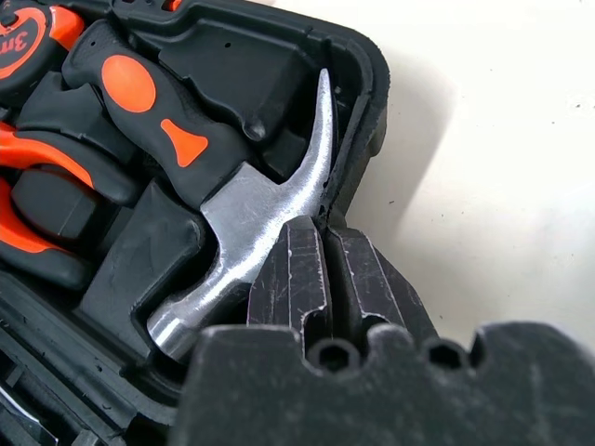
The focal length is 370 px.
Could you check if the point at column 480, row 112 is closer to the camera than 30 centimetres?
Answer: Yes
What's the length of the vector from the point at column 507, row 52 to the point at column 536, row 254?
Answer: Roughly 7.7 centimetres
Q: distance between the point at column 313, row 230 and the point at column 480, row 163?
Answer: Roughly 7.5 centimetres
The point at column 313, row 230 is how far from the camera?
Answer: Roughly 8.6 centimetres
Give the 3D distance separating the point at column 64, row 218 and the point at column 554, row 137.
Answer: Roughly 17.7 centimetres
am i right that the point at column 64, row 218 is further from camera than the point at column 536, row 254
Answer: Yes
For this image, determine the depth of the point at column 554, row 137.
Answer: Roughly 12.1 centimetres
